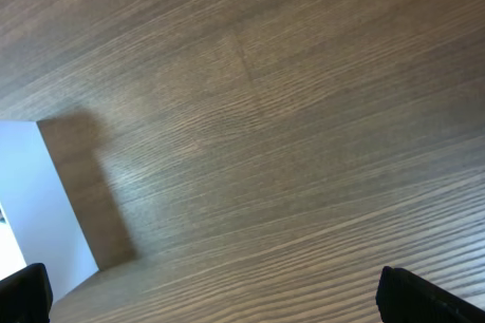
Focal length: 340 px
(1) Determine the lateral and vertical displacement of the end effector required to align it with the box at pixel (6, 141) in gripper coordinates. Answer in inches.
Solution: left by 8.7 inches; down by 2.3 inches
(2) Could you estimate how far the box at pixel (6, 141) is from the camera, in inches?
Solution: 13.7 inches
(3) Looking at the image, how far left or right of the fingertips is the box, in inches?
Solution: left by 8.7 inches
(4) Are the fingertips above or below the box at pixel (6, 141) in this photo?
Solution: below
